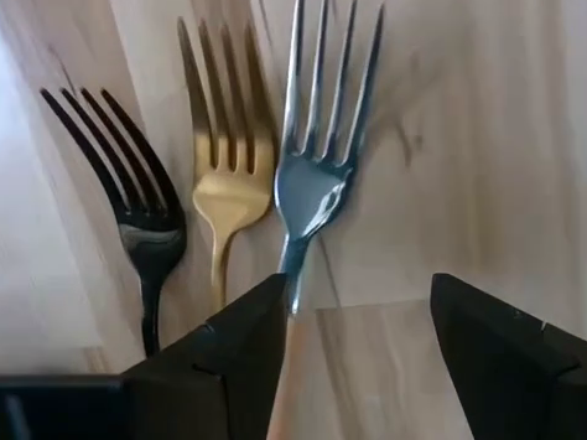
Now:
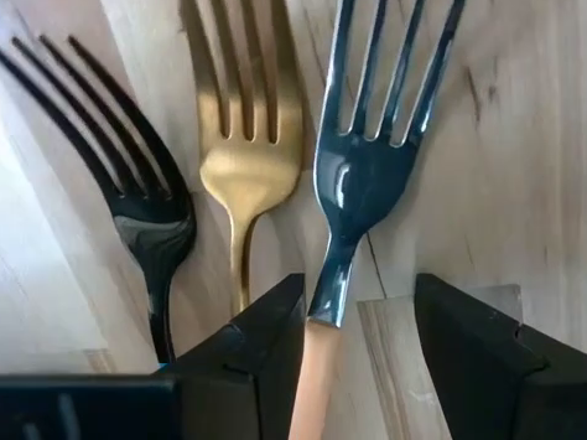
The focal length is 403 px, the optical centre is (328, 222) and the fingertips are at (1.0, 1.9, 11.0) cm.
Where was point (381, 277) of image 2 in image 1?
[335, 286]
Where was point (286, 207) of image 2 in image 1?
[261, 228]
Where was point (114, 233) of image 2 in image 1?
[118, 243]
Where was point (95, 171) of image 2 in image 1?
[109, 191]
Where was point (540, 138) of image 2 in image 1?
[455, 172]
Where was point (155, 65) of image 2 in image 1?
[164, 114]
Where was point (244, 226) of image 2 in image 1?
[224, 240]
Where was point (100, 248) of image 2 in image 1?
[106, 257]
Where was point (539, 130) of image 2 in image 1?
[454, 166]
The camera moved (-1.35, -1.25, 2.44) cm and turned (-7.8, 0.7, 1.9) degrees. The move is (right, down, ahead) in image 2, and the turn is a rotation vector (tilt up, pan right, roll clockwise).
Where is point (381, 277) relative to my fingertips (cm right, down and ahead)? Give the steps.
In image 1: (335, 286)
Lens distortion: small
Without the rotation = (335, 286) rotated by (7.8, -0.7, -1.9) degrees = (331, 230)
Shift in x = 331 − 381 = -50 px
Pixels from centre = 331 − 328 = 3 px
Depth = (focal length × move right − pixels from centre × move ahead) ÷ shift = (403 × (-1.35) − 3 × 2.44) ÷ (-50) = (-544.05 − 7.32) ÷ (-50) = -551.37 ÷ (-50) = 11.0 cm
Right of the camera = (x − centre x) × depth ÷ focal length = (381 − 328) × 11.0 ÷ 403 = 1.4 cm
Down from the camera = (y − centre y) × depth ÷ focal length = (277 − 222) × 11.0 ÷ 403 = 1.5 cm
From the fingertips = (right, down, depth) − fingertips = (1.4, 1.5, 11.0) − (1.0, 1.9, 11.0) = (0.4, -0.4, 0.0) cm
Would closing now pinch that exact spot? yes
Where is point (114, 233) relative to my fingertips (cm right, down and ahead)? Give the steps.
In image 1: (118, 243)
Lens distortion: small
Without the rotation = (118, 243) rotated by (7.8, -0.7, -1.9) degrees = (111, 195)
Shift in y = 195 − 233 = -38 px
Pixels from centre = 195 − 222 = -27 px
Depth = (focal length × move down − pixels from centre × move ahead) ÷ shift = (403 × (-1.25) − (-27) × 2.44) ÷ (-38) = (-503.75 − (-65.88)) ÷ (-38) = -437.87 ÷ (-38) = 11.5 cm
Right of the camera = (x − centre x) × depth ÷ focal length = (114 − 328) × 11.5 ÷ 403 = -6.1 cm
Down from the camera = (y − centre y) × depth ÷ focal length = (233 − 222) × 11.5 ÷ 403 = 0.3 cm
From the fingertips = (right, down, depth) − fingertips = (-6.1, 0.3, 11.5) − (1.0, 1.9, 11.0) = (-7.1, -1.6, 0.5) cm
Would closing now pinch that exact spot? no
